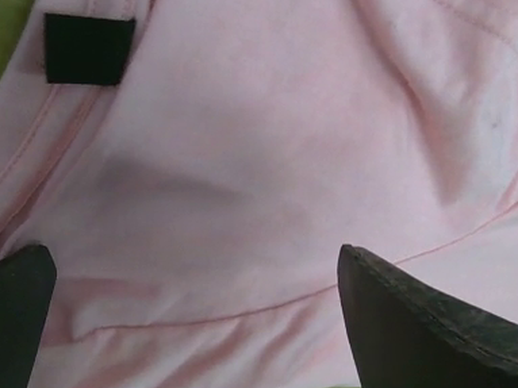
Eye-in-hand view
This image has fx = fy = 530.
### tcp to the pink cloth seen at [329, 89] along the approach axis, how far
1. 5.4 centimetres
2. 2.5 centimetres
1

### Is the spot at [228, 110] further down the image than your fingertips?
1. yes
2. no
2

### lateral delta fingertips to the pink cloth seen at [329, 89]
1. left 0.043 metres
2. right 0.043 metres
2

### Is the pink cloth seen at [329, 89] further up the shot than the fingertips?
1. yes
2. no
1

